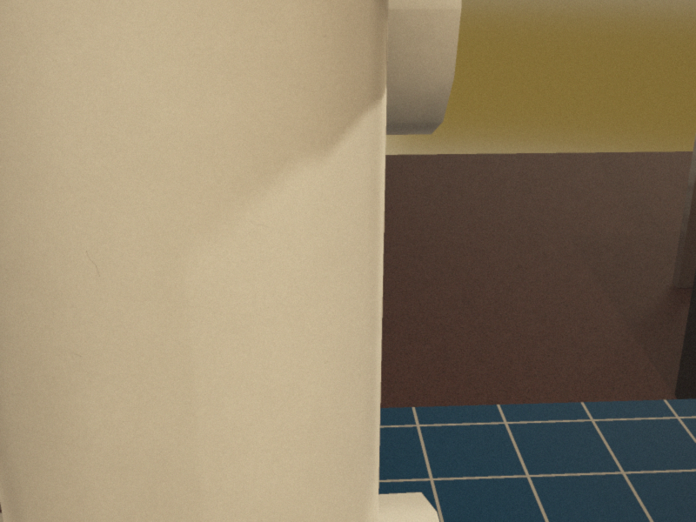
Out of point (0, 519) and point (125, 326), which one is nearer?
point (125, 326)

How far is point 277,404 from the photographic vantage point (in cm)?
14.9

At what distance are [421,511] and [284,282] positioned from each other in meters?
0.096

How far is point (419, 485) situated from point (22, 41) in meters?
0.369

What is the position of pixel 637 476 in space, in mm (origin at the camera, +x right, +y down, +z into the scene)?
(150, 112, 462)

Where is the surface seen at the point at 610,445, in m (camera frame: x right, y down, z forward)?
(0.144, 0.101, 0.488)

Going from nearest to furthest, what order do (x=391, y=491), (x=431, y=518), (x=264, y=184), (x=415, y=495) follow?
(x=264, y=184) < (x=431, y=518) < (x=415, y=495) < (x=391, y=491)

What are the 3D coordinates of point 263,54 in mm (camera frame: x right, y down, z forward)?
(-12, -30, 128)

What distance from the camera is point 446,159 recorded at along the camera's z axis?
449.1cm

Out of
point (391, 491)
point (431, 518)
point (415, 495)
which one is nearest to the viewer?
point (431, 518)

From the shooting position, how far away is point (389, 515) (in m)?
0.212

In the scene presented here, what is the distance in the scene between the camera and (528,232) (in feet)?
11.556

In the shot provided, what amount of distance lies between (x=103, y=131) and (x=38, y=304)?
0.104 ft

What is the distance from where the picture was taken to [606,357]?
8.444 feet

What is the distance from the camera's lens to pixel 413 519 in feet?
0.689

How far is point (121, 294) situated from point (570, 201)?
153.30 inches

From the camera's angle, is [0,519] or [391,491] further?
[391,491]

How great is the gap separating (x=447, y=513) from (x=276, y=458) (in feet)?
0.986

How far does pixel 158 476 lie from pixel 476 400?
2.255 metres

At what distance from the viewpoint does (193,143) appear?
128mm

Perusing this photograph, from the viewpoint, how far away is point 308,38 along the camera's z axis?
131 millimetres

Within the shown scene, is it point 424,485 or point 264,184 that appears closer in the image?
point 264,184

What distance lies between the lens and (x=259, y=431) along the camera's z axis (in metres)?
0.149
